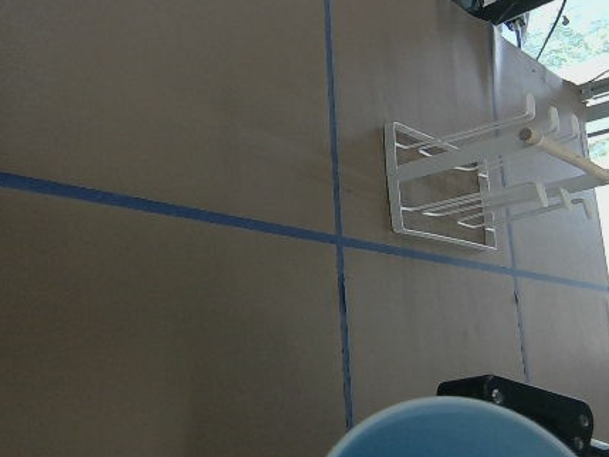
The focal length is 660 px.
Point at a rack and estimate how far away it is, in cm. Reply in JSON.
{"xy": [443, 199], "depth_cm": 85.6}
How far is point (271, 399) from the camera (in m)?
0.58
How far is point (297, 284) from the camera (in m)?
0.63
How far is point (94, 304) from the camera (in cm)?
47.3
